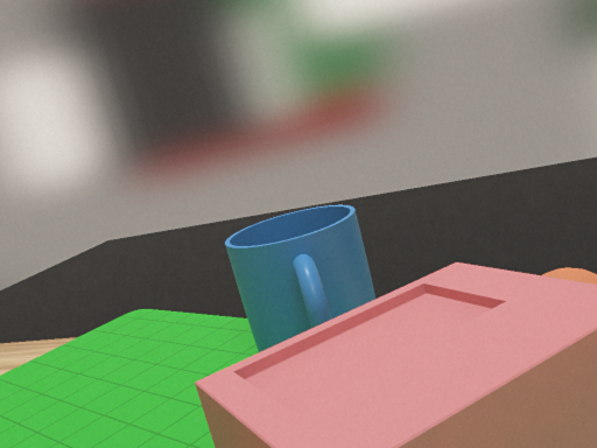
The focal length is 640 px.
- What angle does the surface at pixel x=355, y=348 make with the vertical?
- 90 deg
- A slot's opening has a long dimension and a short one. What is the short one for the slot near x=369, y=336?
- 4.2 cm
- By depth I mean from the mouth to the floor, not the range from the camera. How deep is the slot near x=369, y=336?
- 0.4 cm
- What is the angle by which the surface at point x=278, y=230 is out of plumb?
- 0 deg
